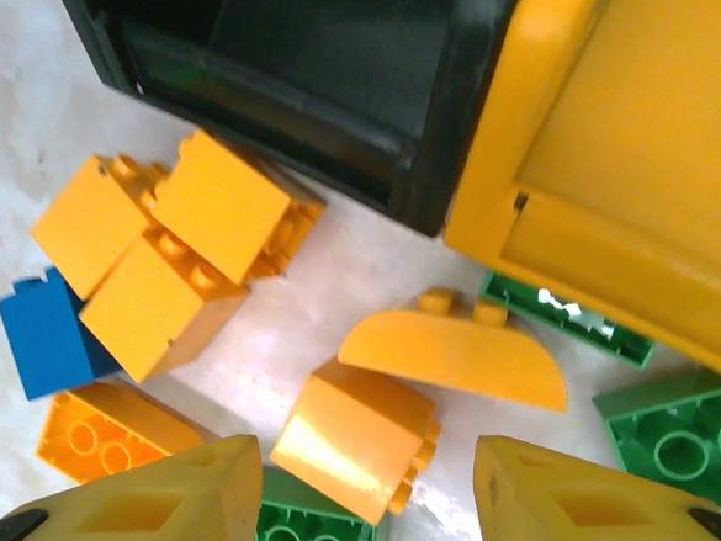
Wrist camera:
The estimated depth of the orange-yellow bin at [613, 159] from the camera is 14.4 centimetres.
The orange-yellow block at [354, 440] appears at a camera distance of 14.1 centimetres.
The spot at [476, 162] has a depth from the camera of 10.3 centimetres.
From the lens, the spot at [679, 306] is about 11.1 centimetres away.
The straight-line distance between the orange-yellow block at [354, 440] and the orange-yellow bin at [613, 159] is 11.4 centimetres.
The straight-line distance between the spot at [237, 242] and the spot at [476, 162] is 7.8 centimetres.
